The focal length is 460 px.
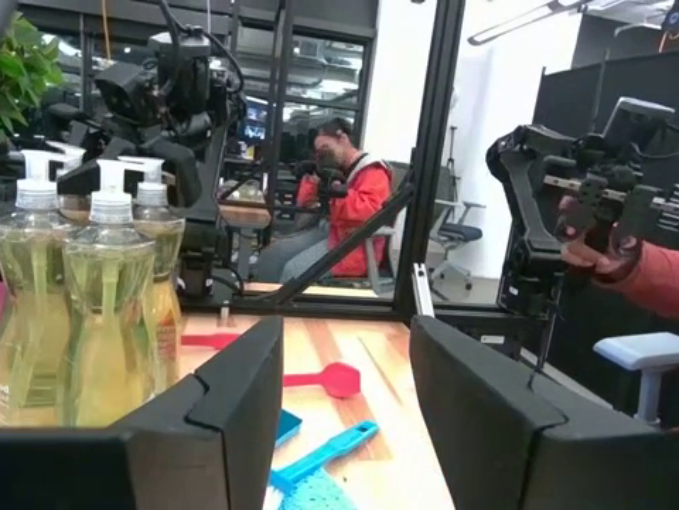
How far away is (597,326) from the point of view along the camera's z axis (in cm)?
231.3

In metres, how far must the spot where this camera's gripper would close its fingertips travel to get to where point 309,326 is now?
0.624

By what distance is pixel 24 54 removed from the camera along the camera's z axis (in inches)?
21.14

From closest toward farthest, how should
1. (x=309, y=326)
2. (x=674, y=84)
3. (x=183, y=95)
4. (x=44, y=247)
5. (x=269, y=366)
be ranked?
(x=269, y=366), (x=44, y=247), (x=183, y=95), (x=309, y=326), (x=674, y=84)

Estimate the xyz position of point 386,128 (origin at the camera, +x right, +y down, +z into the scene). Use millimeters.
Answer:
(448, -1215, 4455)

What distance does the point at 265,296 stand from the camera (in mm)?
751

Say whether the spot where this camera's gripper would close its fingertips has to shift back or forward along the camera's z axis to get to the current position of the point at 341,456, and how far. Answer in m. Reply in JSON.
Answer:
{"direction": "forward", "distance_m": 0.309}

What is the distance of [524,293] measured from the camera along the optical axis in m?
0.852

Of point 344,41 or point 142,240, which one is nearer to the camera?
point 142,240

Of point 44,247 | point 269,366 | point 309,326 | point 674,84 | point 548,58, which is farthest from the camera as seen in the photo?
point 548,58

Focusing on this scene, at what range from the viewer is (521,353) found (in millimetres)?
863

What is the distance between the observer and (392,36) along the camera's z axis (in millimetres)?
4351

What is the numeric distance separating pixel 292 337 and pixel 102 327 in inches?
14.88

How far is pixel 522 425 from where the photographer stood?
0.063 metres

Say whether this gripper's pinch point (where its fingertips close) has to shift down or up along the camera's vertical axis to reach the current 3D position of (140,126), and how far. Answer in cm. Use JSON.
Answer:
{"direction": "up", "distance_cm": 15.8}

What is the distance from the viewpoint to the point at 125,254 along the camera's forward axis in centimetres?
30.2

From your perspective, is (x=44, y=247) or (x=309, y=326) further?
(x=309, y=326)

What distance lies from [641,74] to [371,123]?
2567 mm

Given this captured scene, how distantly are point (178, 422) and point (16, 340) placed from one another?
343 millimetres

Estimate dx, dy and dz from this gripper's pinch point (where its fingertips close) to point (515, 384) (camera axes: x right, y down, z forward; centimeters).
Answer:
(2.4, 0.0, -3.8)

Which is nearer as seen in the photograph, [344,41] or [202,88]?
[202,88]

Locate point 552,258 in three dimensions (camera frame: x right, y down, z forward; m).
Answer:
(0.354, 0.006, 0.787)

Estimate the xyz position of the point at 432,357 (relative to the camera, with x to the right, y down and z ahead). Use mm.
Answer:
(18, 20, 92)

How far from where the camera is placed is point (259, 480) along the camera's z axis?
3.05 inches

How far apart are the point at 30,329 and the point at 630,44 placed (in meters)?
5.972

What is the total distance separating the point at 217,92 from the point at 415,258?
0.402 meters
